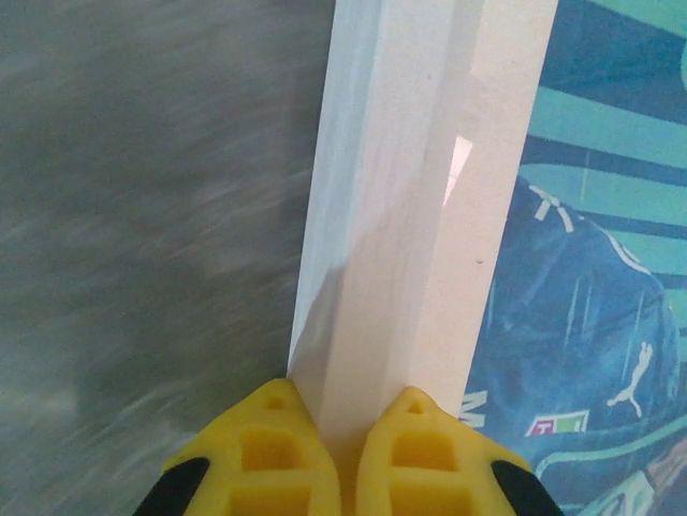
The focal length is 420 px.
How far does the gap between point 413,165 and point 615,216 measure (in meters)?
0.082

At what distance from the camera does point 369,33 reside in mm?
62

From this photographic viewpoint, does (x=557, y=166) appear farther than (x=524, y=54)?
Yes

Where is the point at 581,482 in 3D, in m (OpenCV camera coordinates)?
(0.080, 0.078, 0.143)

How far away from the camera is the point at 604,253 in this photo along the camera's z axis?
0.389ft

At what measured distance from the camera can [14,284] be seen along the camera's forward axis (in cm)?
7.2

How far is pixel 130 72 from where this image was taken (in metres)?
0.070

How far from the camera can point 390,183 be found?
2.57 inches

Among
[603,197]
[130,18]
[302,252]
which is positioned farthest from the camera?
[603,197]

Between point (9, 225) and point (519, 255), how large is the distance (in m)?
0.108

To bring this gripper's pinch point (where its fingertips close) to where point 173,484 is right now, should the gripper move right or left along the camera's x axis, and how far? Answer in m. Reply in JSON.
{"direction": "left", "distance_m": 0.025}

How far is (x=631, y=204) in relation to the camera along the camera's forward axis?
118 mm

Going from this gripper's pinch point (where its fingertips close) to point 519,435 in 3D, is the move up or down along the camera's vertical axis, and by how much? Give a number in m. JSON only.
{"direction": "down", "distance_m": 0.019}

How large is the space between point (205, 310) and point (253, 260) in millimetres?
14

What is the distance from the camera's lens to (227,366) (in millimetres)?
90

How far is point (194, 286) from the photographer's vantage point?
83mm

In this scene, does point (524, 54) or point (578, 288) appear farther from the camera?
point (578, 288)

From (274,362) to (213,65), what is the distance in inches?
2.42

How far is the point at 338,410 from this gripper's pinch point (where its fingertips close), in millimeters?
23

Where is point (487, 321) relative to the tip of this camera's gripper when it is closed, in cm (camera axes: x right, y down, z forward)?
(3.6, -1.8, 1.5)

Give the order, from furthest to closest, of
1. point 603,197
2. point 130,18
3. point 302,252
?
point 603,197
point 302,252
point 130,18

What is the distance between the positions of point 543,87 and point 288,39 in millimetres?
60

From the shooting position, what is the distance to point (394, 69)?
6.1cm

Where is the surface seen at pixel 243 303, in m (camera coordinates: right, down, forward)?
(-0.022, 0.010, 0.088)

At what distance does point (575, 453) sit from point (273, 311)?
0.115m

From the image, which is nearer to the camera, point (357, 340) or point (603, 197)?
point (357, 340)

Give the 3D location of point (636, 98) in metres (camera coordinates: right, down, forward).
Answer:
(0.075, -0.041, 0.108)
